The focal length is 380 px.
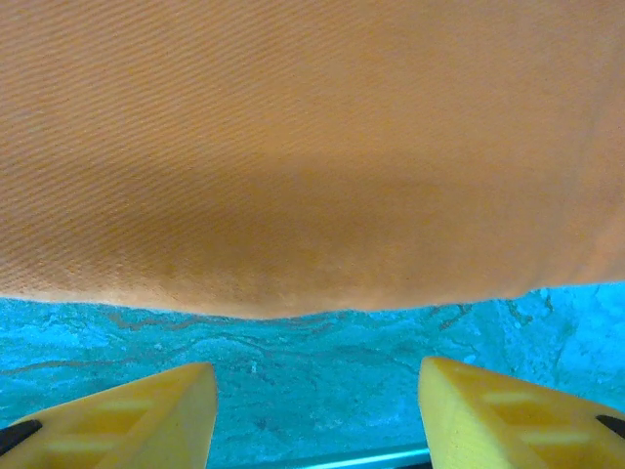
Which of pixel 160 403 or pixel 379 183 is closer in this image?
pixel 160 403

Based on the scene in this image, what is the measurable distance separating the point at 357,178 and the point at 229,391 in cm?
9.4

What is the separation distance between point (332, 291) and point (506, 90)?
0.259 ft

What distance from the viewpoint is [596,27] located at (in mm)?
107

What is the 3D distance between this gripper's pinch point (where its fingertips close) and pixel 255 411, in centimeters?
7.2

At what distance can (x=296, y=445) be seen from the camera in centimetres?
16.6

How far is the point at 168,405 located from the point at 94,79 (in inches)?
2.79

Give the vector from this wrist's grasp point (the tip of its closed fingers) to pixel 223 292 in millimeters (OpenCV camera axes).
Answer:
(-28, -18, 19)

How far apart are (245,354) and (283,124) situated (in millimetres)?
83

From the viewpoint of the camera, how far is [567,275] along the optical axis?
14.3cm

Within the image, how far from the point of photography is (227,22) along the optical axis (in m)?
0.084

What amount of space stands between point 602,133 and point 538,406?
0.321 feet

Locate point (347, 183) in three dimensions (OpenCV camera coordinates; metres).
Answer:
(0.009, -0.014, 0.106)

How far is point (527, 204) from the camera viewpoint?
0.124 metres

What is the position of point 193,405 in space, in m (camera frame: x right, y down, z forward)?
(-0.025, 0.036, 0.079)

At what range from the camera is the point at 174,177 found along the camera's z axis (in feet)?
0.309

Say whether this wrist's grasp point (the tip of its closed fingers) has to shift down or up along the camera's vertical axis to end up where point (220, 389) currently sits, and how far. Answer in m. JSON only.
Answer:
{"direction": "down", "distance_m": 0.022}

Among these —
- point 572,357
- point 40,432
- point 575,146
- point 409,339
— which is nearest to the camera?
point 40,432

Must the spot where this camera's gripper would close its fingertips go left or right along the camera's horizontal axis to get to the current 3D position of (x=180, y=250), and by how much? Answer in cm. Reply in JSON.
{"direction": "left", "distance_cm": 3.7}

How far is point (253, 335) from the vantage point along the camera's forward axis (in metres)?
0.133

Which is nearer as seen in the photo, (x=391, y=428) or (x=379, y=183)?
(x=379, y=183)

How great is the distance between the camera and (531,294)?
0.153 metres

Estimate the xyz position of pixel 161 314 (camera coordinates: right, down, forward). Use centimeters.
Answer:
(-4.9, 2.5, 12.1)

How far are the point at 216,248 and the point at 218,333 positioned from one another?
39mm

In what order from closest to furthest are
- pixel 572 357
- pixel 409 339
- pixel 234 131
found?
pixel 234 131
pixel 409 339
pixel 572 357

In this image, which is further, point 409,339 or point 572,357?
point 572,357

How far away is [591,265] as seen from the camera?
14.4 cm
